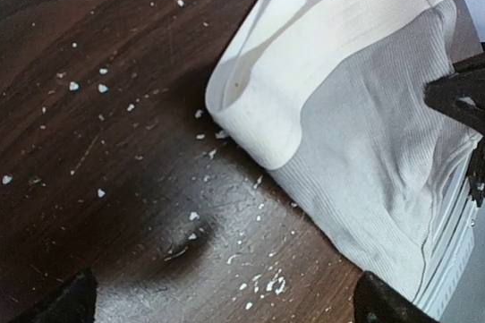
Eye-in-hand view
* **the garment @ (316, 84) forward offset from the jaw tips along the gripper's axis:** 9.1 cm
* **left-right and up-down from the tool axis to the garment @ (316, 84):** Right by 4.8 cm, up by 4.8 cm
